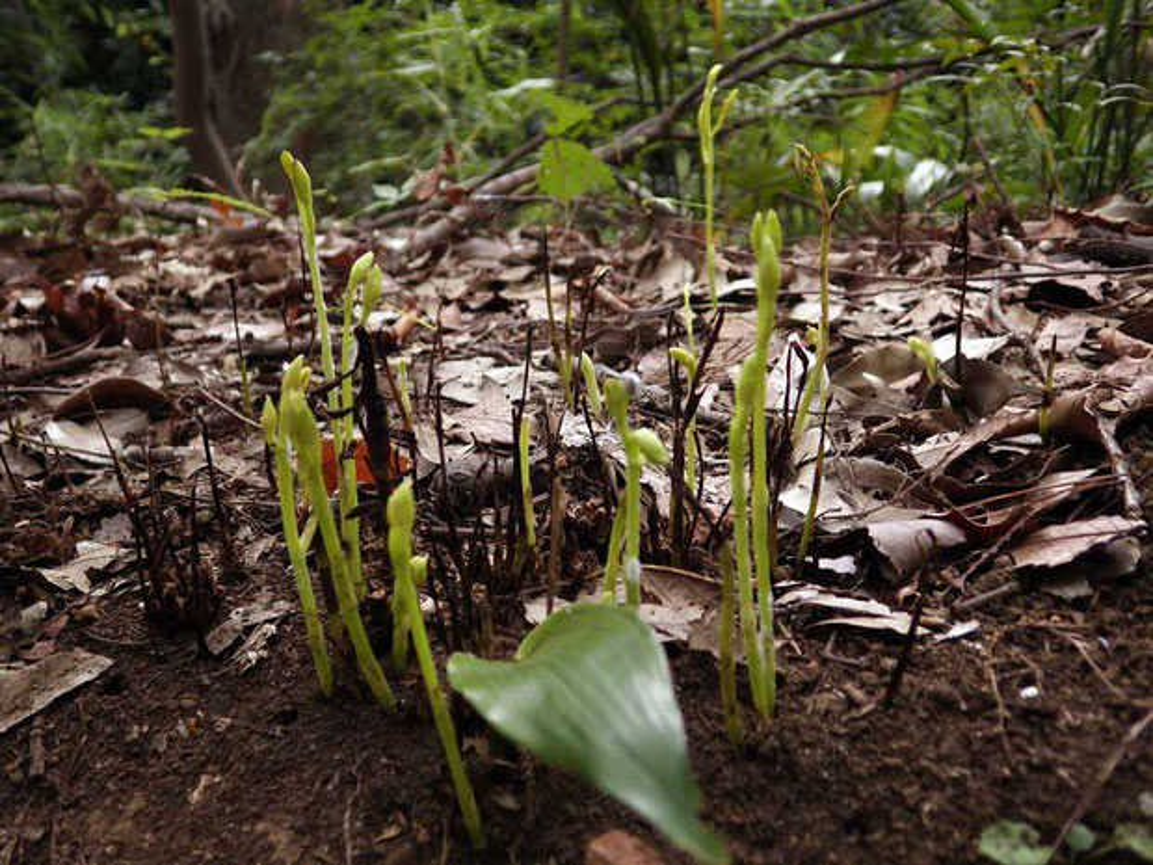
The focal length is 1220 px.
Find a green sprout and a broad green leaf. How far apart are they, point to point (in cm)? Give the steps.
Green sprout: at (759, 475), depth ≈ 38.5 cm
Broad green leaf: at (571, 170), depth ≈ 108.0 cm
Difference in the image plane ≈ 25.3 cm
Depth difference = 108.0 − 38.5 = 69.5 cm
Straight-line distance = √(difference in the image plane² + depth difference²) = √(25.3² + 69.5²) = 74.0 cm
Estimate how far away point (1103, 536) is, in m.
0.455
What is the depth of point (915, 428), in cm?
61.1
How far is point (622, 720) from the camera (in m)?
0.316
